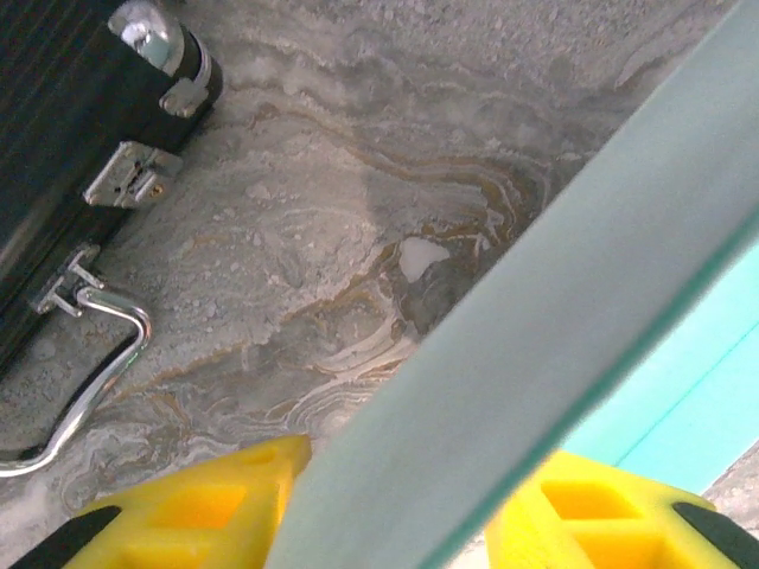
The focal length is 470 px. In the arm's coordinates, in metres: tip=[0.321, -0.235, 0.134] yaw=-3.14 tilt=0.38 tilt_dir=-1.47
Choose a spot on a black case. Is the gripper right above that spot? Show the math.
Black case: at (83, 95)
Going straight down, the gripper lands at: (401, 344)
Offset right in the image ≈ -0.094 m
Offset up in the image ≈ 0.089 m
Image right, in the arm's axes = (cos(yaw), sin(yaw)) = (cos(-3.14), sin(-3.14)) = (-1.000, -0.002)
Image up, in the arm's axes = (-sin(yaw), cos(yaw)) = (0.002, -1.000)
Move = offset right × image right + offset up × image up = -0.094 × (-1.000, -0.002) + 0.089 × (0.002, -1.000) = (0.094, -0.089) m
Target = tip + move = (0.321, -0.235) + (0.094, -0.089) = (0.415, -0.324) m
Distance to move = √(0.094² + (-0.089)²) = 0.129 m
Lined up (within 0.02 m)? 0.129 ≥ 0.02, so no
